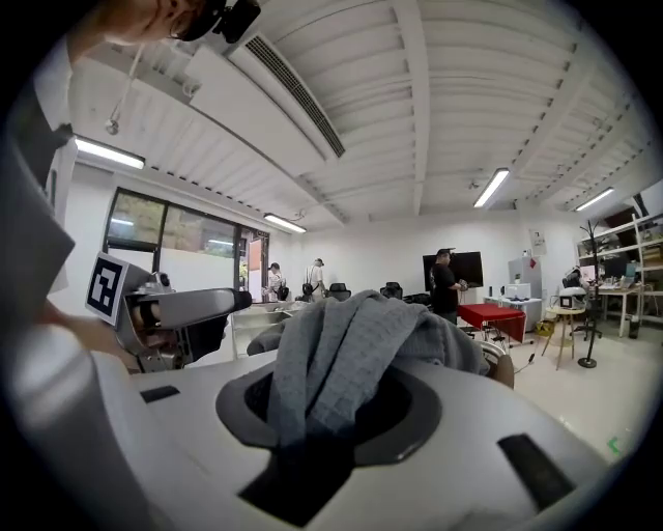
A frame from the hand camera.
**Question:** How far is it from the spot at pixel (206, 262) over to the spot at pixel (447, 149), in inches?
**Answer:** 181.5 in

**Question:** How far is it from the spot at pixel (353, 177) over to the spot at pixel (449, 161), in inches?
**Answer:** 60.8 in

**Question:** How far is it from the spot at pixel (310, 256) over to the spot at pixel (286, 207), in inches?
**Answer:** 65.6 in

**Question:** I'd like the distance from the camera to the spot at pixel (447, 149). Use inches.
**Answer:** 61.9 in

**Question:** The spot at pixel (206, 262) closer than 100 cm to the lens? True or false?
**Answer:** False

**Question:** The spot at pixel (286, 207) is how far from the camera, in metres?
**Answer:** 3.385 m

